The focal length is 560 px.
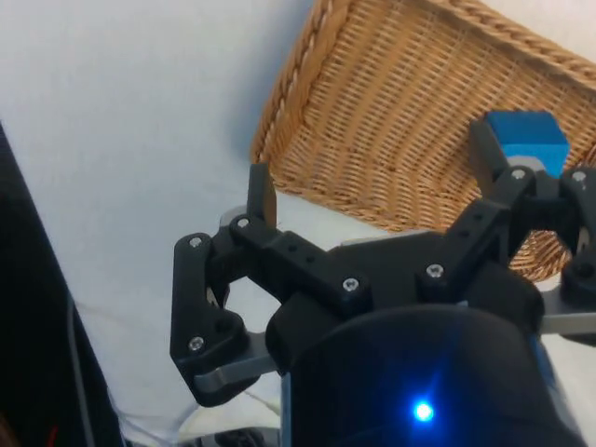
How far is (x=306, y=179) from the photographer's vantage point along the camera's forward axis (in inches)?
18.28

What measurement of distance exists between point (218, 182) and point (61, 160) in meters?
0.14

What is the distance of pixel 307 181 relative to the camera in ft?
1.52

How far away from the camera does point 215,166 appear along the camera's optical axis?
1.688 ft

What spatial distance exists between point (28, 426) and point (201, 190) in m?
0.89

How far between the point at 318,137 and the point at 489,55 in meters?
0.14

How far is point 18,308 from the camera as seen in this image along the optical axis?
1.02 m

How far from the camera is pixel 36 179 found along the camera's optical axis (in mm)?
530

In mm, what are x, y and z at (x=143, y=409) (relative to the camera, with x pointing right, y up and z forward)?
(-212, -239, 776)

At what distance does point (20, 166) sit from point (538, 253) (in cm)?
47.6

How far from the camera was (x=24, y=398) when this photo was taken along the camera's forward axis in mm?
1157

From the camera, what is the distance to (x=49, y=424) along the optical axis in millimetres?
1162

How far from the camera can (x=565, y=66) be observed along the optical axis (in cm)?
38.1

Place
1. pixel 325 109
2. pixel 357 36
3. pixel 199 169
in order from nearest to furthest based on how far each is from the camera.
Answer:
1. pixel 357 36
2. pixel 325 109
3. pixel 199 169

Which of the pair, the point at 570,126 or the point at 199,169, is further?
the point at 199,169

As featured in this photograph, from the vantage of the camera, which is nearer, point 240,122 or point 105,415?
point 240,122

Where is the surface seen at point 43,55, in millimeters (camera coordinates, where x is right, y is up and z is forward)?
(-203, 141, 451)

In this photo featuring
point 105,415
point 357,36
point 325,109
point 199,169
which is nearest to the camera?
point 357,36

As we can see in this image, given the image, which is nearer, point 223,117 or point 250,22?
point 250,22

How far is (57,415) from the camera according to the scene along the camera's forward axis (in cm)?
116.7

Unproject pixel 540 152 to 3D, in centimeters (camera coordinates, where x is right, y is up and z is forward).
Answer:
(17.7, 6.0, 41.9)

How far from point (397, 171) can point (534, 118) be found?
0.380 feet

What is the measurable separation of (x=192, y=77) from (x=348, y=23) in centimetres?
13.3
